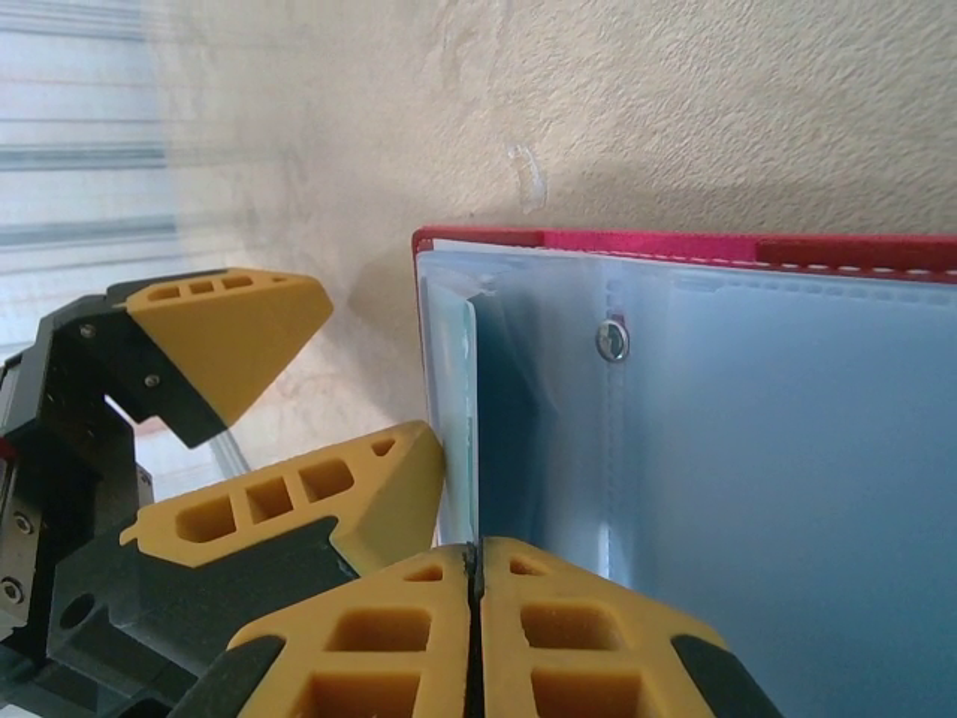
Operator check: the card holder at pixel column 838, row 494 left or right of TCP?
Going by the photo, right.
